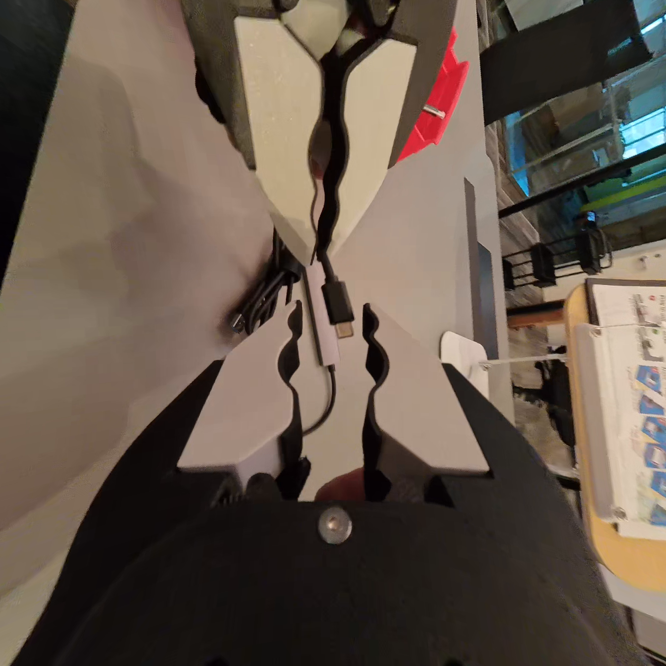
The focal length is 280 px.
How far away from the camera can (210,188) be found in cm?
22.8

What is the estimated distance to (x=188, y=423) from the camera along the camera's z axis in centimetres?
7.2

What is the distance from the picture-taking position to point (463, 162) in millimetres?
592

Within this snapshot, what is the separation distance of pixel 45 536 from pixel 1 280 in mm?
152

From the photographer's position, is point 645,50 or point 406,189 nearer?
point 406,189

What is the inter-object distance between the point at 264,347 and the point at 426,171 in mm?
507

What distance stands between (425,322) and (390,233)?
0.460 ft

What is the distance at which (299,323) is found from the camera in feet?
0.426

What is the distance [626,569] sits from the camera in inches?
11.44

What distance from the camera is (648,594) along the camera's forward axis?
116.44 inches

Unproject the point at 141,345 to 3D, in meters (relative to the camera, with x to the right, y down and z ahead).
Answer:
(-0.127, 0.008, 0.185)

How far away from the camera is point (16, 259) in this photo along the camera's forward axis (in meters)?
0.153

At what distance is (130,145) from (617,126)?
4346mm

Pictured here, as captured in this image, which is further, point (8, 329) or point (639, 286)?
point (639, 286)

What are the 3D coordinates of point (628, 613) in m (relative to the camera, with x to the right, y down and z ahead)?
(3.574, 3.398, 3.381)

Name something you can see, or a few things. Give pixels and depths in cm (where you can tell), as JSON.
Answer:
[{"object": "red bin", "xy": [440, 90]}, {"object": "plug", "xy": [339, 304], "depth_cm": 13.3}, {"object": "slim grey hub", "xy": [326, 346], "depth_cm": 27.9}]

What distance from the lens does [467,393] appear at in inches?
3.24

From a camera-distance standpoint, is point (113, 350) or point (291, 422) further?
point (113, 350)
